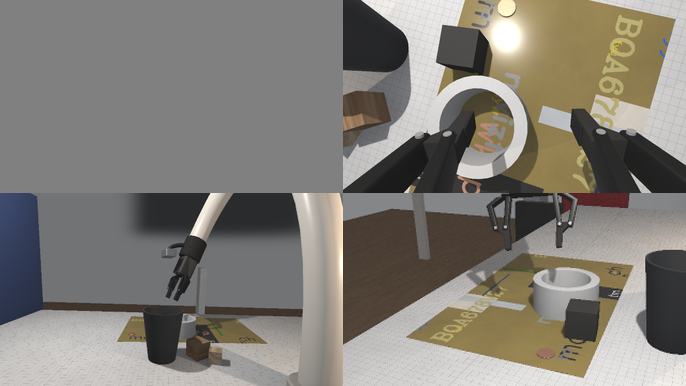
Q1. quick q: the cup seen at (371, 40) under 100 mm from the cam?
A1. no

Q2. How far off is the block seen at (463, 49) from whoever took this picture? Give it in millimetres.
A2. approx. 197 mm

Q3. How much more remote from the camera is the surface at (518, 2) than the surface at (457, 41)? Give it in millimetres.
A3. approx. 36 mm

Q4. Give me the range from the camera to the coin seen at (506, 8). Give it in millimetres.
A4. approx. 234 mm

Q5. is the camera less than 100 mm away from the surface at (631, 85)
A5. no

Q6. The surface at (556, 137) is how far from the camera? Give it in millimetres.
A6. approx. 223 mm

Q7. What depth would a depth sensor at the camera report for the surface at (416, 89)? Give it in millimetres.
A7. approx. 245 mm

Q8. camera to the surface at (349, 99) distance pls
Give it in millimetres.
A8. approx. 212 mm

